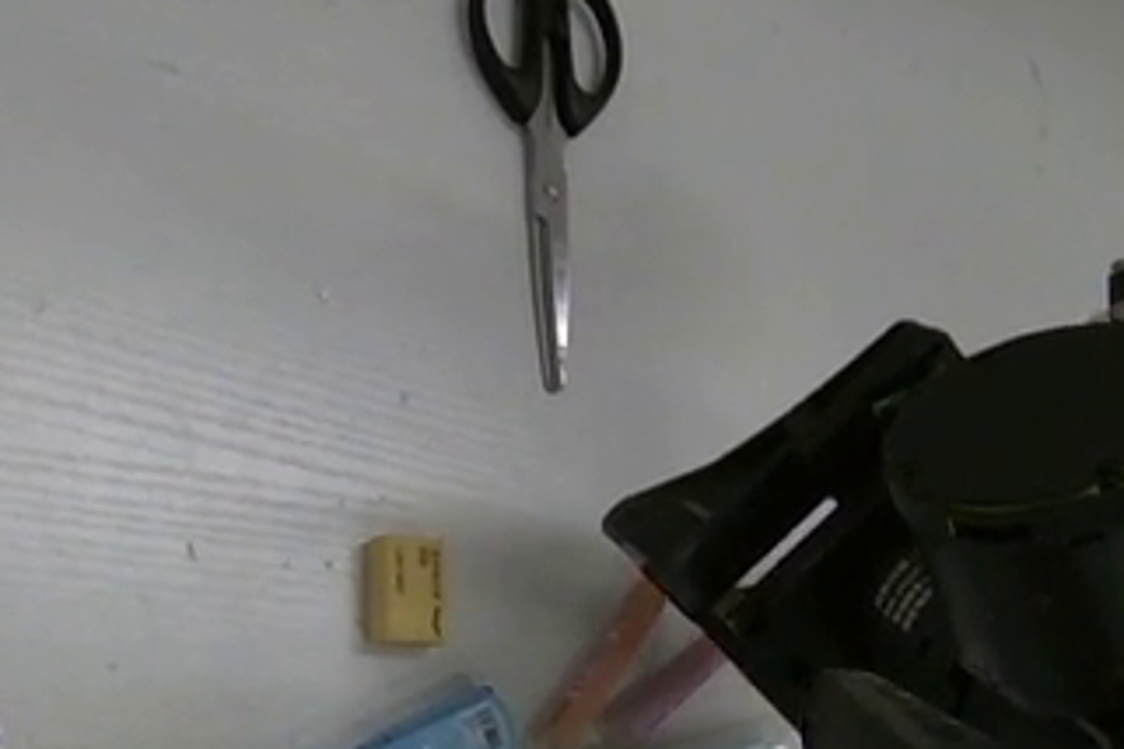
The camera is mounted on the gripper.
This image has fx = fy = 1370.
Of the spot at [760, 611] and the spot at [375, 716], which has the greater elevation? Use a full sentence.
Of the spot at [760, 611] and the spot at [375, 716], the spot at [760, 611] is higher.
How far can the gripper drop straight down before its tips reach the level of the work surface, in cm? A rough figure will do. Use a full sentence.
The tool tip's height over the work surface is 23 cm.
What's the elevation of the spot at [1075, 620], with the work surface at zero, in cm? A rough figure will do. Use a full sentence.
The spot at [1075, 620] is 21 cm above the work surface.
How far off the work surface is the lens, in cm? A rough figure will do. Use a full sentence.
The lens's height over the work surface is 36 cm.
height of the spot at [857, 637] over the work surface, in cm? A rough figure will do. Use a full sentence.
Relative to the work surface, the height of the spot at [857, 637] is 12 cm.
